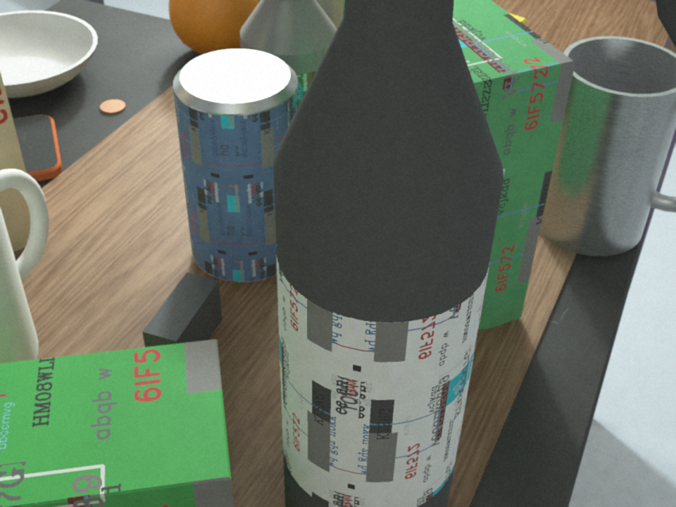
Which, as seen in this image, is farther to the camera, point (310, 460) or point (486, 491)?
point (486, 491)

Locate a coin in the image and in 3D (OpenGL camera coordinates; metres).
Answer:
(113,106), at (-0.171, 0.112, -0.672)

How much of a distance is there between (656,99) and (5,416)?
1.189 feet

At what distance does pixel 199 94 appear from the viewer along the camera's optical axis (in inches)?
17.72

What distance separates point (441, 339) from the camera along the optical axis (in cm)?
29.8

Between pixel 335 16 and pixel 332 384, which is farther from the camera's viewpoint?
pixel 335 16

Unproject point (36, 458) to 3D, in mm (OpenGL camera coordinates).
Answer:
(-118, -80, -345)

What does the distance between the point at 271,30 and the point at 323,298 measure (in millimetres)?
299

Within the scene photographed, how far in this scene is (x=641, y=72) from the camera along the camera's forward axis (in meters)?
0.535

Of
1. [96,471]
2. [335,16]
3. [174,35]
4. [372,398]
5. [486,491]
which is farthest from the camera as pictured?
[174,35]

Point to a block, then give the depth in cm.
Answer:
(186, 313), 45.9 cm

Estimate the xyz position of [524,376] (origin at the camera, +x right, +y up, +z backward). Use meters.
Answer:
(0.100, -0.066, -0.473)

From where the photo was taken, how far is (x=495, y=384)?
46.6 cm

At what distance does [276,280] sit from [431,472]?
0.202 metres

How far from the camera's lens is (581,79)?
1.603 ft

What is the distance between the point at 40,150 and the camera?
61.4cm

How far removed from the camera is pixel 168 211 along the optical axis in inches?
22.60

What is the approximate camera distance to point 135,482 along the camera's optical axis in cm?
33.7

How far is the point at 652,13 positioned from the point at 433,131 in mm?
648
